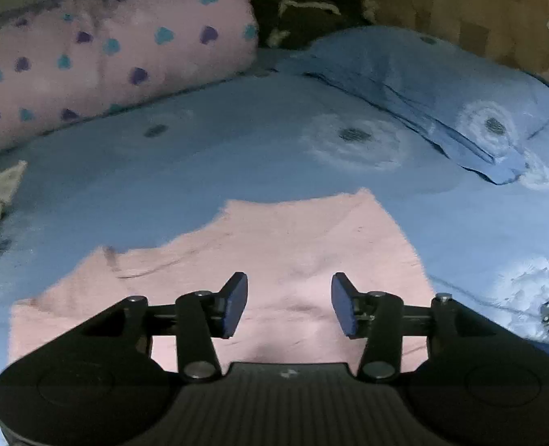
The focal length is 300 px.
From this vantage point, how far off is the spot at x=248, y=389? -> 5.6 centimeters
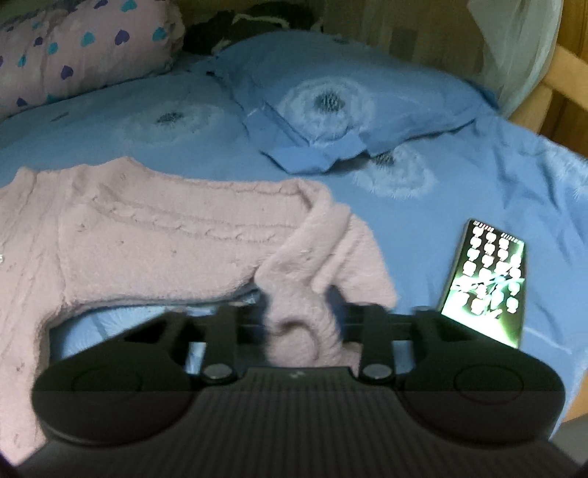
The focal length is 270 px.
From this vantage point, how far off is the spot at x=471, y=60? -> 39.0 centimeters
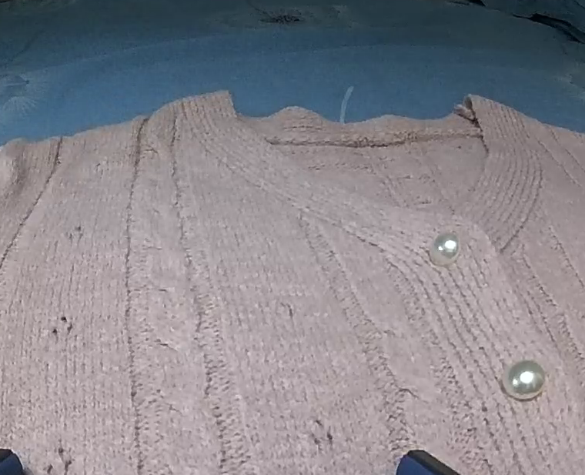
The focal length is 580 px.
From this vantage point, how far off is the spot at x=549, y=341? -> 19.3 centimeters
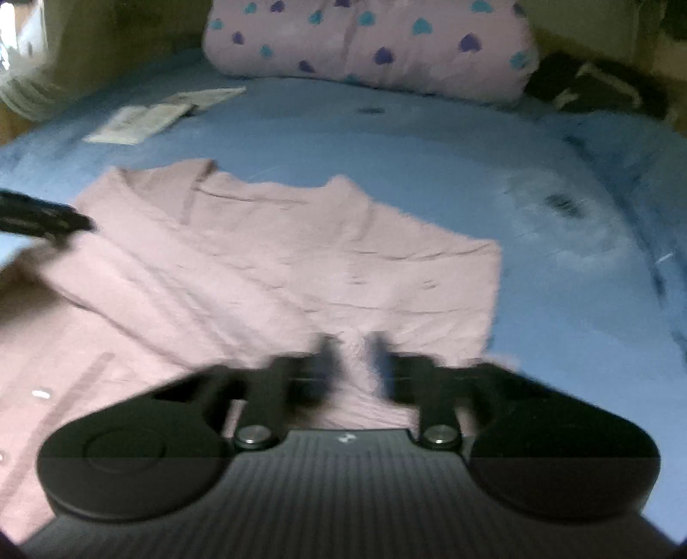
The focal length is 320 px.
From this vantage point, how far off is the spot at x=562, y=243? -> 25.5 centimeters
